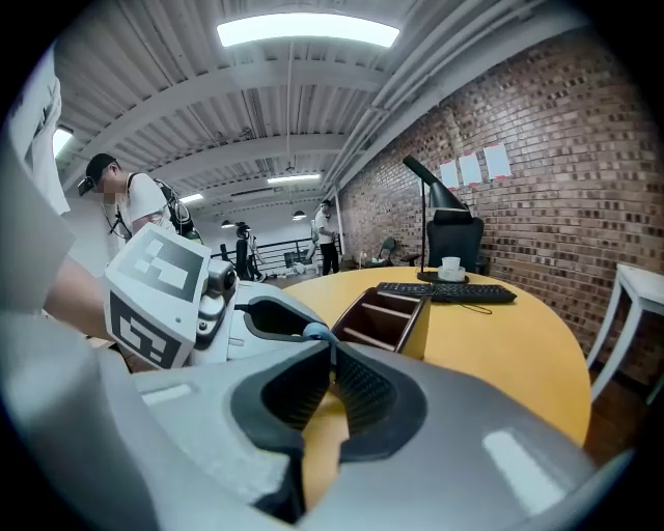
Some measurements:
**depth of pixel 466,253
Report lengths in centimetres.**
109.4

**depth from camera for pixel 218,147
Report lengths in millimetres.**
2137

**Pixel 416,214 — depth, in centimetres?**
202.8

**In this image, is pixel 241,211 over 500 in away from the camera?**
no

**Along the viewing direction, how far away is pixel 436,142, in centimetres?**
137.3

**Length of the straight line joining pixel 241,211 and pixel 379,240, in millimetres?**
4511

